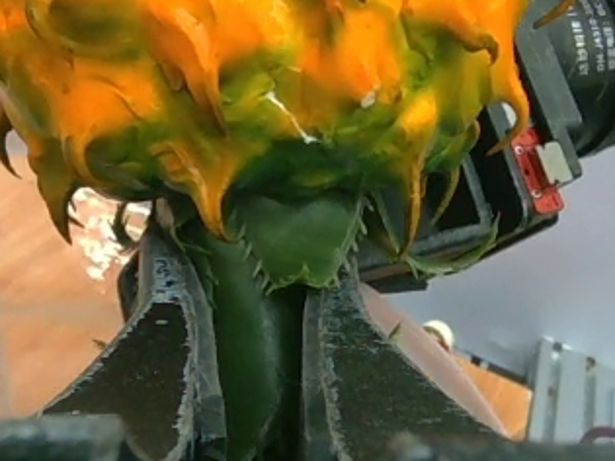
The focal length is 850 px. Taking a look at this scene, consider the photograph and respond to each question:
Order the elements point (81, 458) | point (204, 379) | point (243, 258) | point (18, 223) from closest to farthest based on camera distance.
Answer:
point (81, 458), point (204, 379), point (243, 258), point (18, 223)

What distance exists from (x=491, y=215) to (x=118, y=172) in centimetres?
9.9

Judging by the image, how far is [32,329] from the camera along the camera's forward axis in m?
0.58

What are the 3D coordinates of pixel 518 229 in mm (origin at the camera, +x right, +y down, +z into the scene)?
(46, -1, 189)

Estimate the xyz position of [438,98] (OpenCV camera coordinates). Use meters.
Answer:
(0.019, -0.019, 0.121)

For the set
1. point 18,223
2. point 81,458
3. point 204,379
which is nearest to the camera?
point 81,458

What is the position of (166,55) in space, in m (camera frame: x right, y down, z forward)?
(-0.019, -0.023, 0.110)

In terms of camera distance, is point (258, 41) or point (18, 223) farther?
point (18, 223)

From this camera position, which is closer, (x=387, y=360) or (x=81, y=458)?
(x=81, y=458)

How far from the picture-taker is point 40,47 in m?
0.11

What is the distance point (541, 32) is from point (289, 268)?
0.11 m

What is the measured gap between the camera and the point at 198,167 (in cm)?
11.3

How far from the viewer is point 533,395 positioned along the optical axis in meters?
0.69

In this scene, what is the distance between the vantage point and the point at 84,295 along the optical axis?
626mm

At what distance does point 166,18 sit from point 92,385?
4.8 cm

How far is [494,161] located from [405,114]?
0.07 m

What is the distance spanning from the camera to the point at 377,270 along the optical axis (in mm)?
176

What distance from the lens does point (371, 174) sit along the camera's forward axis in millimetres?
122

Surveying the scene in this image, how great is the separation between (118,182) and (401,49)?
4.4cm

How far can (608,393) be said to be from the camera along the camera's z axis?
28.26 inches

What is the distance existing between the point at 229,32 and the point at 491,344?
697 mm

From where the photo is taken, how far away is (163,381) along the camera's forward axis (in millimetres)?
86
